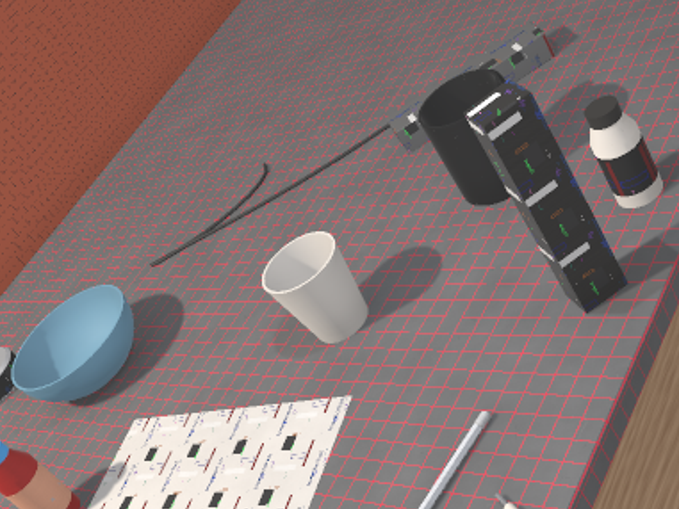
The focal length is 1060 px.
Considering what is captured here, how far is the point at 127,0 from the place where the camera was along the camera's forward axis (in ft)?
5.94

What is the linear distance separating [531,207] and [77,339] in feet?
2.29

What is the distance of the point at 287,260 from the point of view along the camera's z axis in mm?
1082

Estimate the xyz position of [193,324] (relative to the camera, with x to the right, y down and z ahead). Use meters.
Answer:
(-0.172, 0.083, 1.244)

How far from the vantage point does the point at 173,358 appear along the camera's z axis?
3.977ft

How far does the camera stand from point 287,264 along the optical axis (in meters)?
1.08

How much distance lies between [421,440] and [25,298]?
85.0cm

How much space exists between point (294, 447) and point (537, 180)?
341 millimetres

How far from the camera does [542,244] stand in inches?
34.87

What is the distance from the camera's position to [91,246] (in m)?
1.56

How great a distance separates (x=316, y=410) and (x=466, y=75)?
0.38 metres

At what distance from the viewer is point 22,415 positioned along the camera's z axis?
1.30 m

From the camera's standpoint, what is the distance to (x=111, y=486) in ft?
3.58

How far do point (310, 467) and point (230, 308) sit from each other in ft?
1.06

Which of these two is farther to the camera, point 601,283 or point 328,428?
point 328,428

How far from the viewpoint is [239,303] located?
48.18 inches

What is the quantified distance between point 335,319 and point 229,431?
157 mm

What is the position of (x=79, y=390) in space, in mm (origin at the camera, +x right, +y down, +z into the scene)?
(-299, 156, 1203)

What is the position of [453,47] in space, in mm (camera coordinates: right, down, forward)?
(148, -268, 1406)
